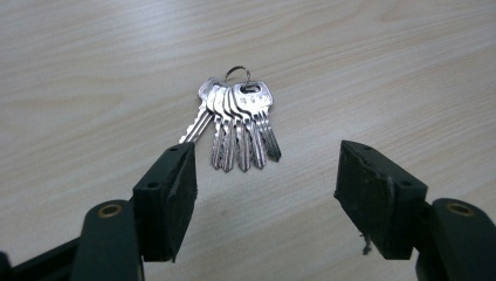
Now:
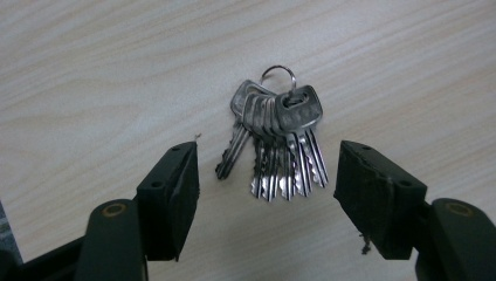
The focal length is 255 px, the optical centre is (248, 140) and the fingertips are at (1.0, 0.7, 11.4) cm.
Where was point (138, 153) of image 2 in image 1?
[115, 130]
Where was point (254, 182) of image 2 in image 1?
[214, 155]
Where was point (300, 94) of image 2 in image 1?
[254, 86]
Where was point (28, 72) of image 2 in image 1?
[37, 70]
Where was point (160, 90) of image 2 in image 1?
[142, 85]
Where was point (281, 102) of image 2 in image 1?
[238, 89]
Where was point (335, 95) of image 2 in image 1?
[284, 93]
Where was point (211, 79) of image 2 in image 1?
[183, 76]
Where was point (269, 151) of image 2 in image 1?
[229, 129]
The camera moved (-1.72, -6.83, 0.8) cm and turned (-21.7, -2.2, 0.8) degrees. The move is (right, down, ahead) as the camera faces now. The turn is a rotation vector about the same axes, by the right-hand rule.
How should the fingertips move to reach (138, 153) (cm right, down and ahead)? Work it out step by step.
In image 1: (115, 130)
Lens distortion: small
With the camera's turn undone = (115, 130) rotated by (21.7, 2.2, -0.8) degrees = (115, 30)
Parallax in y = 30 - 153 = -123 px
Pixels from centre = 30 - 140 = -110 px
Depth = (focal length * move down - pixels from centre * move ahead) / parallax = (255 * (-6.83) - (-110) * 0.8) / (-123) = (-1741.65 - (-88)) / (-123) = -1653.65 / (-123) = 13.4 cm
Right of the camera = (x - centre x) * depth / focal length = (138 - 248) * 13.4 / 255 = -5.8 cm
Down from the camera = (y - centre y) * depth / focal length = (153 - 140) * 13.4 / 255 = 0.7 cm
Offset = (right, down, depth) - fingertips = (-5.8, 0.7, 13.4) - (1.0, 0.7, 11.4) = (-6.8, 0.0, 2.0) cm
Is that point where the fingertips would close? no
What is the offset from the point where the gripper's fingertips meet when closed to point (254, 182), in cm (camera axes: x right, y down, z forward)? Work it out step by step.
In image 1: (214, 155)
Lens distortion: small
With the camera's turn undone = (214, 155) rotated by (21.7, 2.2, -0.8) degrees = (222, 56)
Parallax in y = 56 - 182 = -126 px
Pixels from centre = 56 - 140 = -84 px
Depth = (focal length * move down - pixels from centre * move ahead) / parallax = (255 * (-6.83) - (-84) * 0.8) / (-126) = (-1741.65 - (-67.2)) / (-126) = -1674.45 / (-126) = 13.3 cm
Right of the camera = (x - centre x) * depth / focal length = (254 - 248) * 13.3 / 255 = 0.3 cm
Down from the camera = (y - centre y) * depth / focal length = (182 - 140) * 13.3 / 255 = 2.2 cm
Offset = (right, down, depth) - fingertips = (0.3, 2.2, 13.3) - (1.0, 0.7, 11.4) = (-0.7, 1.5, 1.9) cm
Is that point where the fingertips would close? no
